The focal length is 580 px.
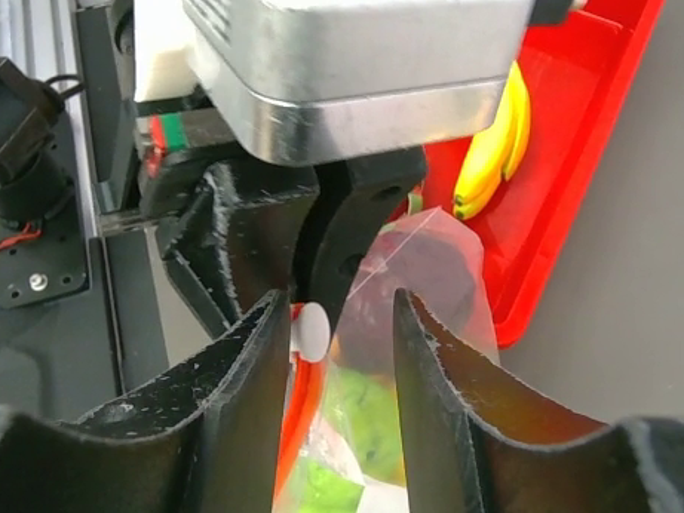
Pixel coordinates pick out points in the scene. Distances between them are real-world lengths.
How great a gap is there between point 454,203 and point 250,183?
0.348m

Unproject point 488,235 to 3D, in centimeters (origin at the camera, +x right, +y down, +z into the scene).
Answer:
(12.3, -1.8, 48.6)

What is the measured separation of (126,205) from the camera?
18.0cm

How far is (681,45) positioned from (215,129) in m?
0.634

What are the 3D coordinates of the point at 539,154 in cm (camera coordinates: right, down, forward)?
(18.0, -9.3, 52.2)

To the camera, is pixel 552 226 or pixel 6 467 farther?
pixel 552 226

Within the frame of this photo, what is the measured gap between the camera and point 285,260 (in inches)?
5.69

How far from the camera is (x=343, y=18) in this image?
66 millimetres

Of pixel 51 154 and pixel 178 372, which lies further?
pixel 51 154

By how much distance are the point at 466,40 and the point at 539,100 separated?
0.522 m

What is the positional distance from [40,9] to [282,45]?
0.689 m

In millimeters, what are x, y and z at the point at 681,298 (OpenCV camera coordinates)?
(273, 34, 460)

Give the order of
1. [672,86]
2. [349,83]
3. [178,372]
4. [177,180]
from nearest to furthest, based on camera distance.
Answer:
[349,83] → [178,372] → [177,180] → [672,86]

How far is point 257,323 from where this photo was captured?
11.8 cm

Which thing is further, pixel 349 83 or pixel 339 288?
pixel 339 288

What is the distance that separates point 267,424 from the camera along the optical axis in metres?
0.108

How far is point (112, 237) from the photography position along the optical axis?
504mm

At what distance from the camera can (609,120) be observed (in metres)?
0.442

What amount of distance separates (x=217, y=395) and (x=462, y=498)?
0.038 meters

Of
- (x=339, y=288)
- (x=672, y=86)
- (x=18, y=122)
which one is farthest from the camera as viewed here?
(x=672, y=86)

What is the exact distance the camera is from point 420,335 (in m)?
0.111

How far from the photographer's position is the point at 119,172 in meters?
0.165
